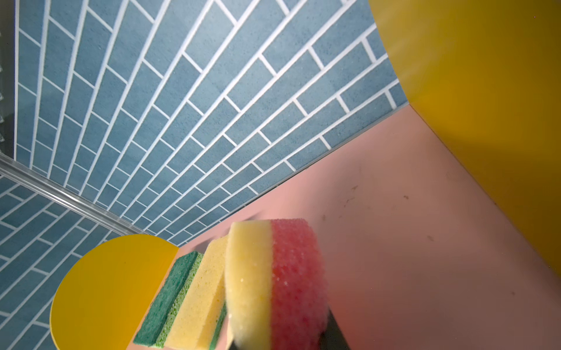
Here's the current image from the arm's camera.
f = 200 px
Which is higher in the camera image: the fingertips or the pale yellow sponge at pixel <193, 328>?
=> the fingertips
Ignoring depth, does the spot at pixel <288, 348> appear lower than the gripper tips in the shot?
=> yes
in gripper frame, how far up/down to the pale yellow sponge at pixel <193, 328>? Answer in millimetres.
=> down by 117mm
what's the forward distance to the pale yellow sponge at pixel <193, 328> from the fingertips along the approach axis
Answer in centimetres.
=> around 5.0cm
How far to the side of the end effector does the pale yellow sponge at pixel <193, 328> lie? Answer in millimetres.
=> left by 88mm
